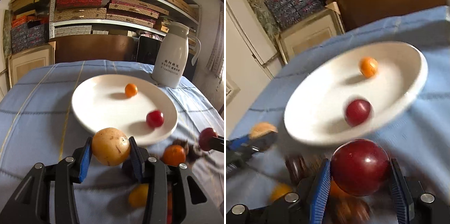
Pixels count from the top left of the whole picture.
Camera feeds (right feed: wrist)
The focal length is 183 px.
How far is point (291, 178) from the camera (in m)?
0.211
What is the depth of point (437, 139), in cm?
19.1
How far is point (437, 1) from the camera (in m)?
0.852
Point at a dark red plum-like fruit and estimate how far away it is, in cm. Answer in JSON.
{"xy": [361, 169], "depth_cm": 11.1}
